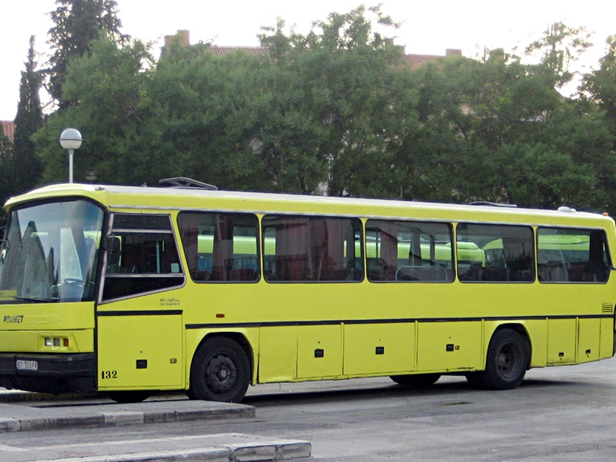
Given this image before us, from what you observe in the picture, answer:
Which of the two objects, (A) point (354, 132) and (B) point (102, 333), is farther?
(A) point (354, 132)

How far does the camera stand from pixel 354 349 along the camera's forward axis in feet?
50.0

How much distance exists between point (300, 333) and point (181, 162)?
28424mm

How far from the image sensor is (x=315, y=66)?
43.3 meters

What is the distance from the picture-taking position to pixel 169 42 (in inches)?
1923

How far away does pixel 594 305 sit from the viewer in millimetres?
18967

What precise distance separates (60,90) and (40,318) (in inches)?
2057

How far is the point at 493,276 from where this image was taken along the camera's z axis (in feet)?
57.0

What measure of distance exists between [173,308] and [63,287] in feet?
4.64

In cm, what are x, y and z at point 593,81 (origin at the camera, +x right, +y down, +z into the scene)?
(1356, -707, 5102)

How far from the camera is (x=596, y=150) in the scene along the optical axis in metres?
46.8

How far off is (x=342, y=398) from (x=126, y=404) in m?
4.19

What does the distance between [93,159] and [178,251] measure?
31774mm

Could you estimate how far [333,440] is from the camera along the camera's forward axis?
36.3 ft

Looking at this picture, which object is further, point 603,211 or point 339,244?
point 603,211

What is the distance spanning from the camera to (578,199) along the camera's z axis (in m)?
45.2

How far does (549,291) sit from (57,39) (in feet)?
168

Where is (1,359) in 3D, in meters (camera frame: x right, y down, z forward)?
(-3.75, 1.57, 13.04)

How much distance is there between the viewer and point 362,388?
17.9 metres

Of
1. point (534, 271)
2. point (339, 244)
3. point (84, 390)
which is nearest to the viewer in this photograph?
point (84, 390)

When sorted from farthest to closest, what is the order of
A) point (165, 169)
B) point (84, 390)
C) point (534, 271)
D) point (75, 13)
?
point (75, 13)
point (165, 169)
point (534, 271)
point (84, 390)

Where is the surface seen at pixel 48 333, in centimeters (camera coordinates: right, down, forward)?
(-304, 121, 1252)

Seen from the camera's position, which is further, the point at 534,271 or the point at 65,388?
the point at 534,271
